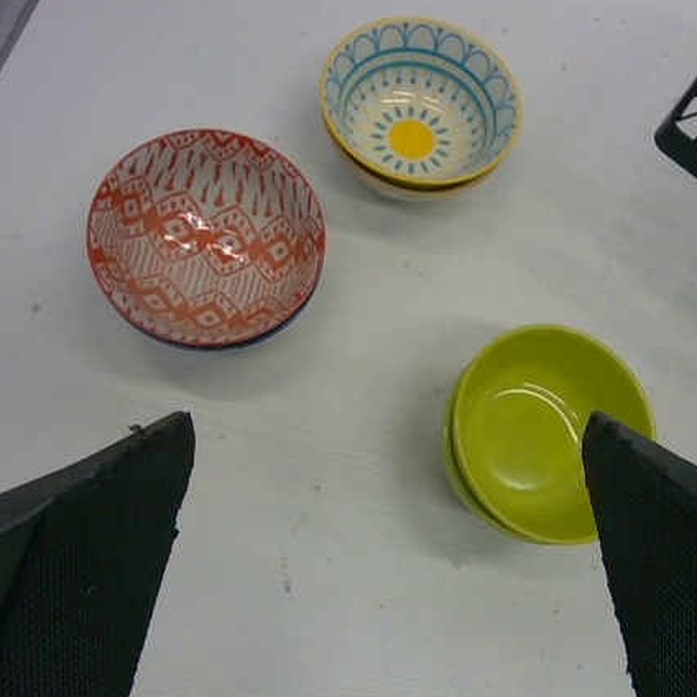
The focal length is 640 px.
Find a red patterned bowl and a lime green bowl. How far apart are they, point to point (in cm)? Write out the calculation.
Red patterned bowl: pixel (206, 227), depth ≈ 37.6 cm
Lime green bowl: pixel (535, 383), depth ≈ 38.2 cm
Gap in the image plane ≈ 21.5 cm
Depth gap = 38.2 - 37.6 = 0.6 cm
Total distance = sqrt(gap in the image plane^2 + depth gap^2) = sqrt(21.5^2 + 0.6^2) = 21.5 cm
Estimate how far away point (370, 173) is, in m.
0.39
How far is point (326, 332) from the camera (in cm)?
40.4
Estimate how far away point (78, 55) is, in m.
0.43
